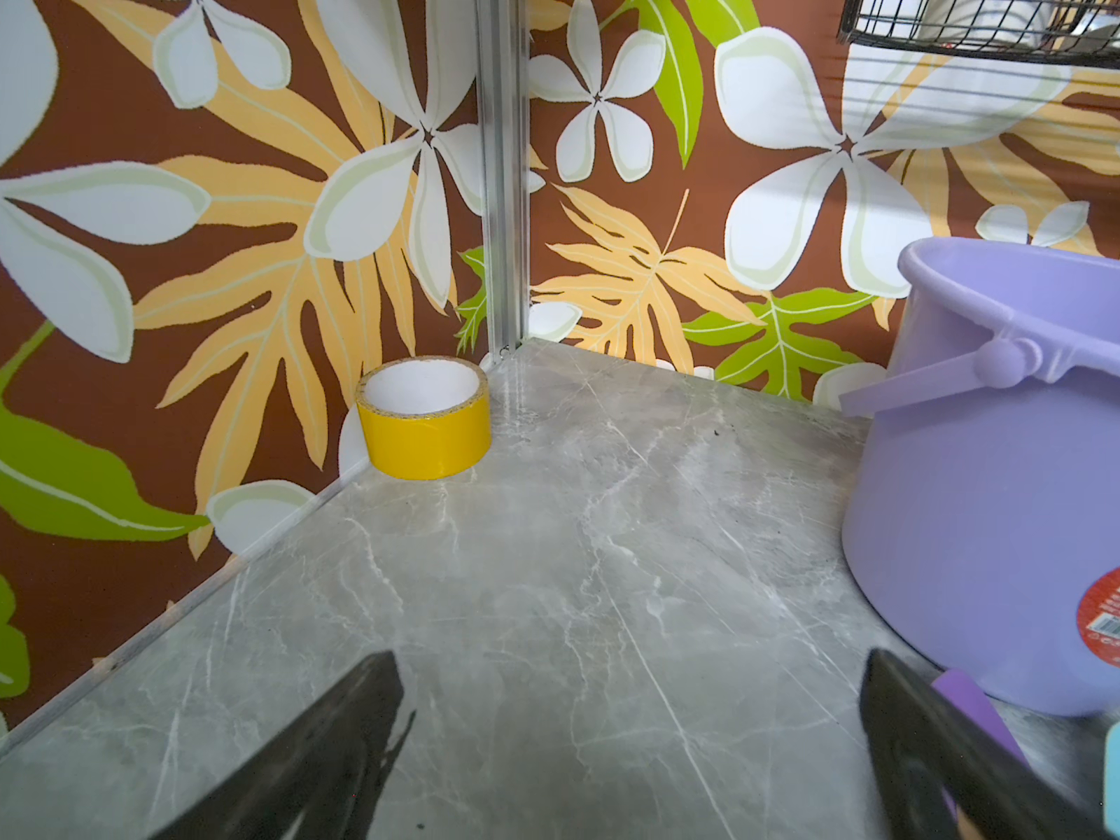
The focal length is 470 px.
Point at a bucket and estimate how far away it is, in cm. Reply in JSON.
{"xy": [1074, 520], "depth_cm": 17.9}
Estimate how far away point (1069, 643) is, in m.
0.201
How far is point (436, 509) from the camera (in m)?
0.312
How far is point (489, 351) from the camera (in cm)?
56.3
